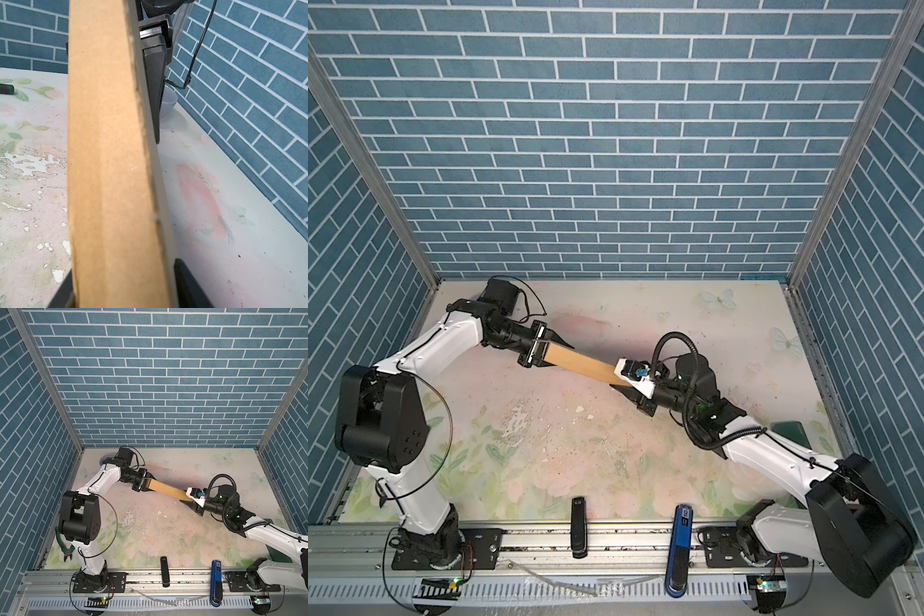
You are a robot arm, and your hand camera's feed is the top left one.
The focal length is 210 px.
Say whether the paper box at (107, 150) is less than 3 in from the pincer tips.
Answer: Yes
